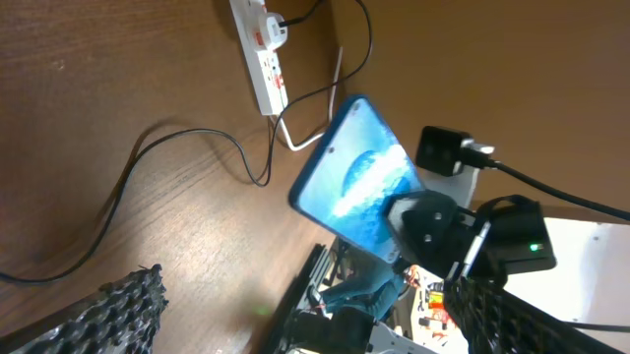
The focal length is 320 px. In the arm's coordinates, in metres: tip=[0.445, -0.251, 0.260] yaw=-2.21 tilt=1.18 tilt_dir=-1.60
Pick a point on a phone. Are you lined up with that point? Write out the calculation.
Phone: pixel (359, 168)
Where the gripper would land if lowered straight down: left of the picture
Offset right in the picture ≈ 0.099 m
Offset up in the picture ≈ 0.049 m
Picture right, in the arm's axes = (cos(yaw), sin(yaw)) = (cos(-2.21), sin(-2.21)) = (-0.597, -0.803)
Picture up, in the arm's axes = (-sin(yaw), cos(yaw)) = (0.803, -0.597)
Move = offset right × picture right + offset up × picture up = 0.099 × (-0.597, -0.803) + 0.049 × (0.803, -0.597) = (-0.020, -0.109) m
Target = tip + move = (0.445, -0.251) + (-0.020, -0.109) = (0.425, -0.360) m
Distance to move = √((-0.020)² + (-0.109)²) = 0.111 m
Lined up (within 0.02 m)? 0.111 ≥ 0.02, so no
